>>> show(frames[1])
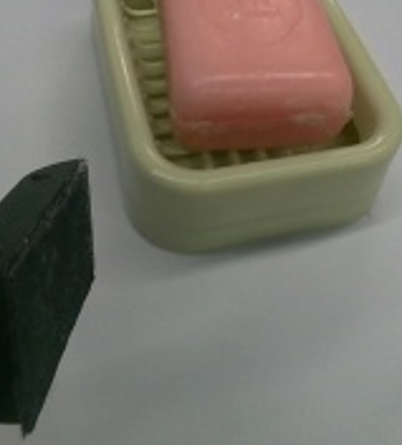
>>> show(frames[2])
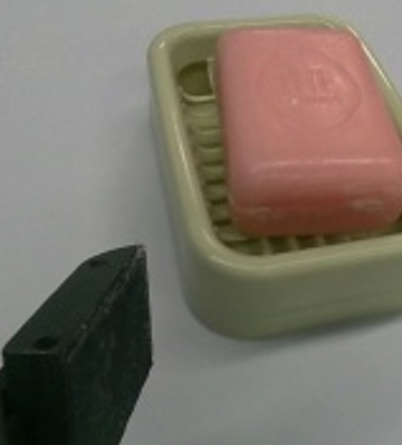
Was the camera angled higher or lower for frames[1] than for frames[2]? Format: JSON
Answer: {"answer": "lower"}
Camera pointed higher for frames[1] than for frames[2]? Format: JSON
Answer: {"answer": "no"}
